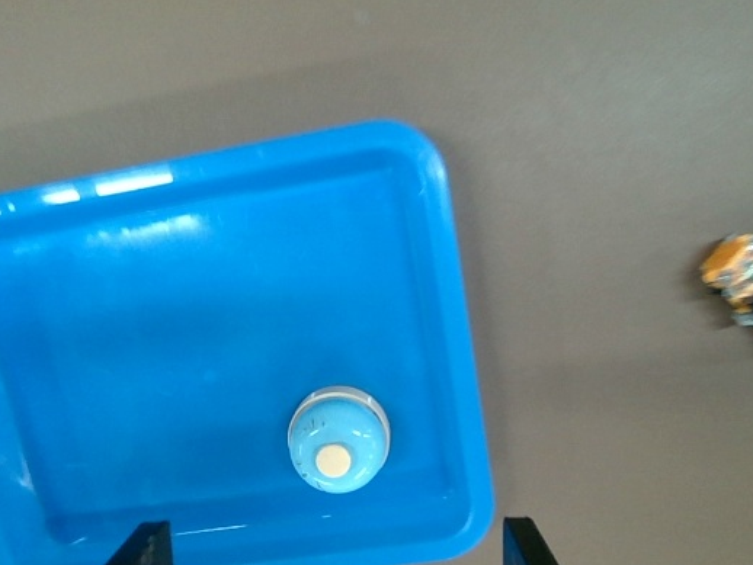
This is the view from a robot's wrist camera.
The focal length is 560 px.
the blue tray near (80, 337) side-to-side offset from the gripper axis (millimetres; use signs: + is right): -177
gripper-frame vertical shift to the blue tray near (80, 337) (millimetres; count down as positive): -28
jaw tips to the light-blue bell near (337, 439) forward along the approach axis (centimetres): 16.0
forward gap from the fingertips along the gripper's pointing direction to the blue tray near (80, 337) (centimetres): 20.4
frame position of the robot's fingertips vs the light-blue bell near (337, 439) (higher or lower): lower
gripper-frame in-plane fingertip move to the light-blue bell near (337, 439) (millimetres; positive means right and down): -8, 25
